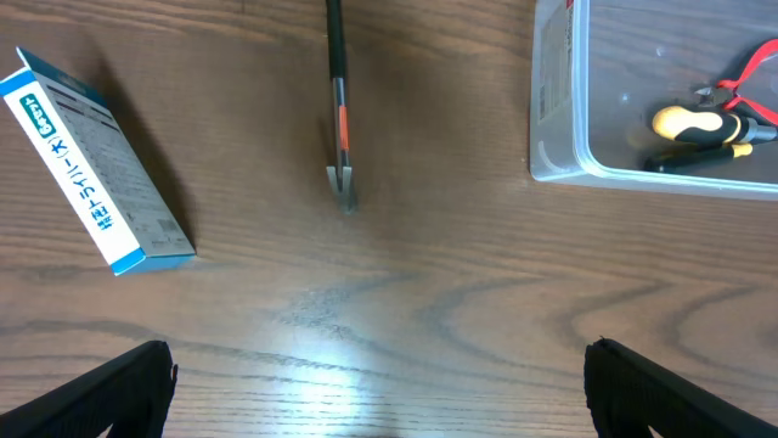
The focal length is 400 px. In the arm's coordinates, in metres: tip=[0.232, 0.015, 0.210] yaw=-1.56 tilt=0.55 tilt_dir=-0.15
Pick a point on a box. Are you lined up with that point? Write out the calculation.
Box: pixel (61, 111)
Going straight down, the gripper lands at: (362, 286)
Offset right in the picture ≈ -0.184 m
Offset up in the picture ≈ 0.110 m
Picture right, in the arm's axes = (cos(yaw), sin(yaw)) = (cos(-1.56), sin(-1.56)) = (0.011, -1.000)
Picture up, in the arm's axes = (-sin(yaw), cos(yaw)) = (1.000, 0.011)
Move = offset right × picture right + offset up × picture up = -0.184 × (0.011, -1.000) + 0.110 × (1.000, 0.011) = (0.108, 0.185) m
New position = tip + move = (0.232, 0.015) + (0.108, 0.185) = (0.340, 0.200) m
Distance to move = √(0.108² + 0.185²) = 0.214 m
Lined up (within 0.02 m)? 0.214 ≥ 0.02, so no
